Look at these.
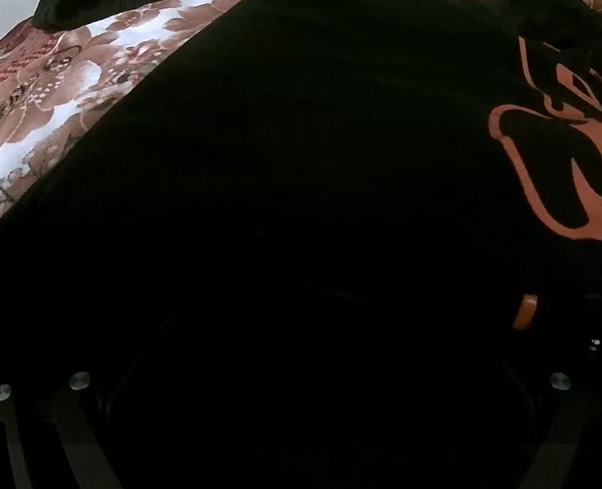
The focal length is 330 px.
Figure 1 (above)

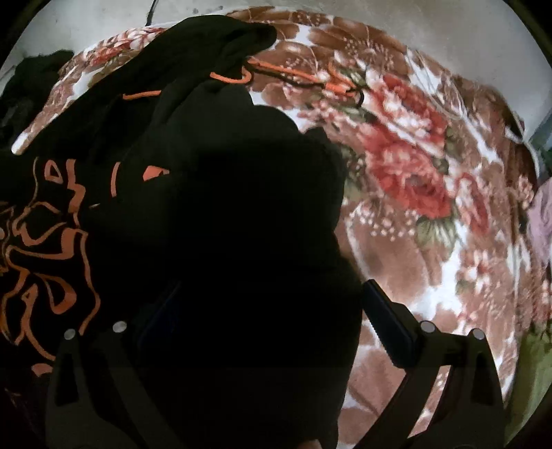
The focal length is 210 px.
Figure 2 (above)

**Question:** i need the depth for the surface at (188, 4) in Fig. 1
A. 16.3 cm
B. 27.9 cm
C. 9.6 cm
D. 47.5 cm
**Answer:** B

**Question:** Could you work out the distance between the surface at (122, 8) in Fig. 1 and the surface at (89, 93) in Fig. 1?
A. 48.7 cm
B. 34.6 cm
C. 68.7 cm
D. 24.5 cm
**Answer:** D

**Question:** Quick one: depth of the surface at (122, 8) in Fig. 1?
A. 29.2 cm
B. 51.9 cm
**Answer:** A

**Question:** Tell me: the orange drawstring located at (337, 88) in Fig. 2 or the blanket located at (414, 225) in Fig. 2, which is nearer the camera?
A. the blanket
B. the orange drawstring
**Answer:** A

